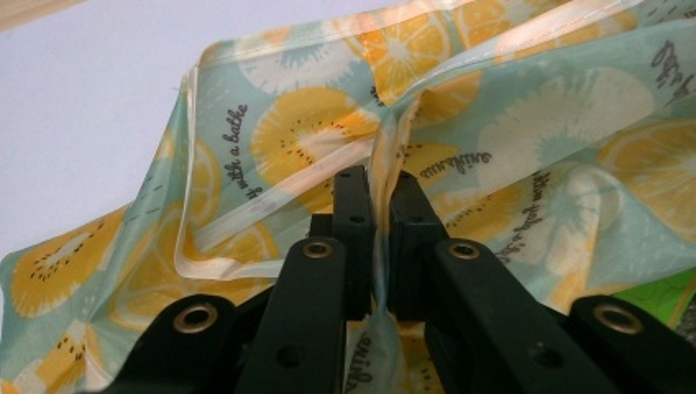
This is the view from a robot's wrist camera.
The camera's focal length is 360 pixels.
how much further back is the bag at column 312, row 130 compared to the point at column 358, row 225
In centimetres, please.
3.9

What is the Euclidean distance between the point at column 358, row 225 and the bag at column 312, row 130, in centimetres?
5.0

Please tell me the depth of the point at column 363, row 53 as seen from the camera. In centimetres, please.
12.1

Tell me how far into the scene the point at column 163, row 100 sits, measured from the camera. In centimetres, please.
17.0

